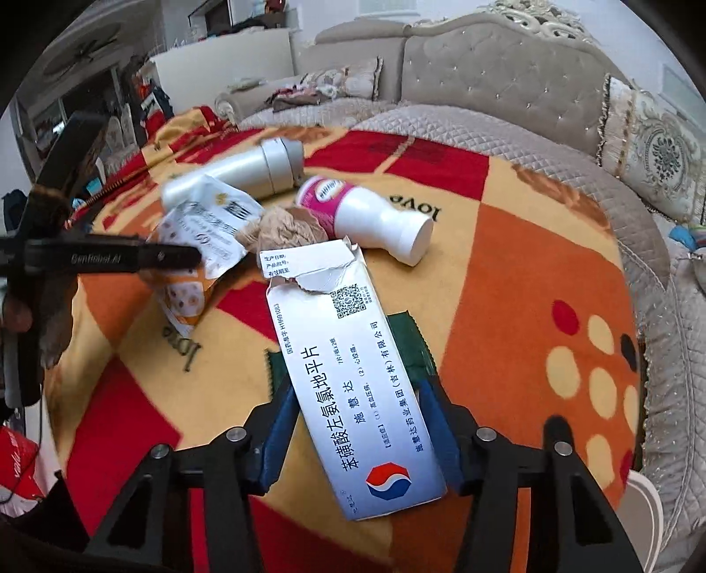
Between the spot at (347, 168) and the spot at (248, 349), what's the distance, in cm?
I get 27.2cm.
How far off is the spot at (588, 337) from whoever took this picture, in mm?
I'd say 151mm.
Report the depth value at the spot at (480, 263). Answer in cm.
Looks like 20.2cm.
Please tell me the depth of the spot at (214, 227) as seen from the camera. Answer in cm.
Roughly 19.5cm from the viewpoint.
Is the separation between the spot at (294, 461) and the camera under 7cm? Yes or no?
no
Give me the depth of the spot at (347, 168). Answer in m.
Depth: 0.325m.
